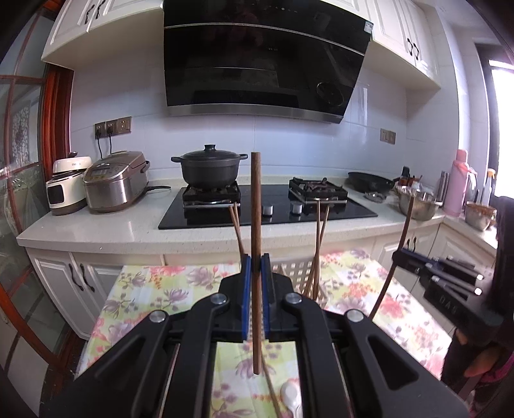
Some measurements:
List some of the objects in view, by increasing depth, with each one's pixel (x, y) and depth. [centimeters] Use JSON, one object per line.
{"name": "white plastic basket", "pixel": [298, 270], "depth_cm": 36.4}
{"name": "silver rice cooker", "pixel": [112, 183], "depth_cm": 60.0}
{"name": "stainless steel bowl", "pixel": [425, 206], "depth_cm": 63.0}
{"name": "black cooking pot", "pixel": [210, 168], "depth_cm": 66.2}
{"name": "black gas stove", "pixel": [296, 201], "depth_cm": 68.9}
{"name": "black frying pan", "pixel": [363, 182], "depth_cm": 99.0}

